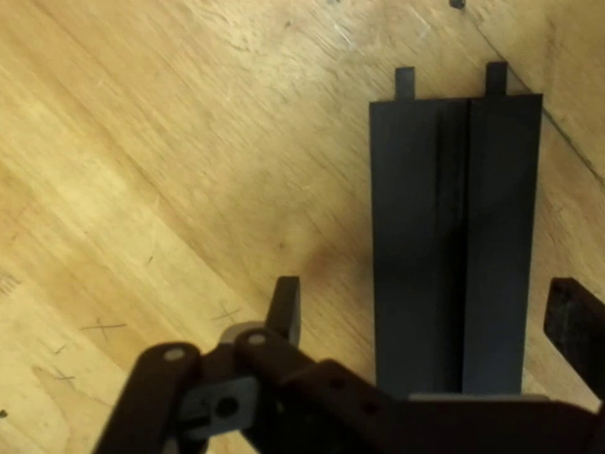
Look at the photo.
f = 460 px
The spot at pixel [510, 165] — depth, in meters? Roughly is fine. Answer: 0.17 m.
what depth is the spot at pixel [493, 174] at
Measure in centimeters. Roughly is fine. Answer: 17 cm.
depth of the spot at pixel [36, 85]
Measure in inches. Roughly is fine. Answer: 8 in.
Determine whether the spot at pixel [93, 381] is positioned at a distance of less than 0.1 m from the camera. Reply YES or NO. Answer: NO.
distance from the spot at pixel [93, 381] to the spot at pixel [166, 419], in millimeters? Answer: 188 mm.
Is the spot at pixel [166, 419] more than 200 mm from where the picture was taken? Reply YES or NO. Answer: NO.
